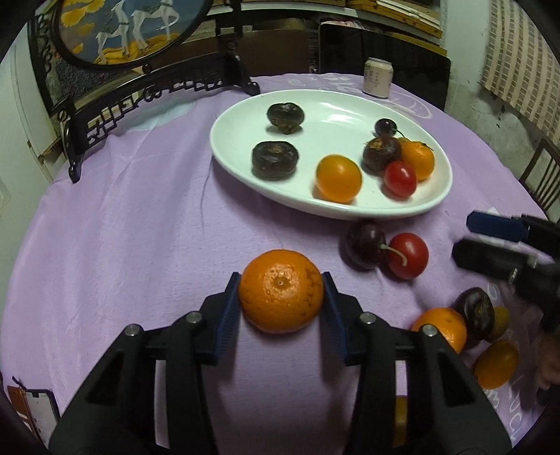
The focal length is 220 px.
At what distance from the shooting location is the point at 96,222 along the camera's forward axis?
163 mm

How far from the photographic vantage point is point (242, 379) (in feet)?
0.30

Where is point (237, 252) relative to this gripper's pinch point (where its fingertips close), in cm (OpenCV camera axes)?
(-2.9, -1.4, 1.4)

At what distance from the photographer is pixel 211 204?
172 mm

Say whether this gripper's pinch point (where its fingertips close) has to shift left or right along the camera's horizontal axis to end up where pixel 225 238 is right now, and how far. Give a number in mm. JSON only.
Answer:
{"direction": "left", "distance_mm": 39}

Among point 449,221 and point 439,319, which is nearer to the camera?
point 439,319

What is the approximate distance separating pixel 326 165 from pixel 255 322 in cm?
11.0

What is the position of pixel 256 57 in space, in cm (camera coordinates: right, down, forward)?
(-11.7, -80.1, 81.9)

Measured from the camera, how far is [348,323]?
75mm

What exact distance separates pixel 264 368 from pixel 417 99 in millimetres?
612

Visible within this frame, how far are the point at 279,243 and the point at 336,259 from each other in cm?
4.1

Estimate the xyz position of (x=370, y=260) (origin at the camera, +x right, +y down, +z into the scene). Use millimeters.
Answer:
(55, 23, 121)

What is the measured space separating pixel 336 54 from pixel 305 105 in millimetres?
2986

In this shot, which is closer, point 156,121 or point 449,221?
point 449,221

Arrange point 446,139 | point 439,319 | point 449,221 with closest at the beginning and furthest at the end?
point 439,319, point 449,221, point 446,139

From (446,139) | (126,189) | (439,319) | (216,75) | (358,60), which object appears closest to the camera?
(439,319)

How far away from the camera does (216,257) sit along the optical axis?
0.465 ft

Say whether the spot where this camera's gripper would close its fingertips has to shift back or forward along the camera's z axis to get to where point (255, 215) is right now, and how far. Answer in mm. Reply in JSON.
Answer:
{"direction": "forward", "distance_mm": 34}

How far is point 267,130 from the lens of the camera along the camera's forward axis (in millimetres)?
242

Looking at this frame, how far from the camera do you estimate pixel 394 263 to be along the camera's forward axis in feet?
0.39

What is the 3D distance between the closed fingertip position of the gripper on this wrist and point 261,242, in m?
0.03

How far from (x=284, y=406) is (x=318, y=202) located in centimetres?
11.8

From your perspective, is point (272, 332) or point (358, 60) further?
point (358, 60)

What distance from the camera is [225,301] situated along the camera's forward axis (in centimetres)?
9.1

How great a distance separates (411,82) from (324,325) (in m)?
1.78

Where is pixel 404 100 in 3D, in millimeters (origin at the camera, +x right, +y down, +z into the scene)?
(289, -283, 382)

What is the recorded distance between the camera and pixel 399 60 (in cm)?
112.9
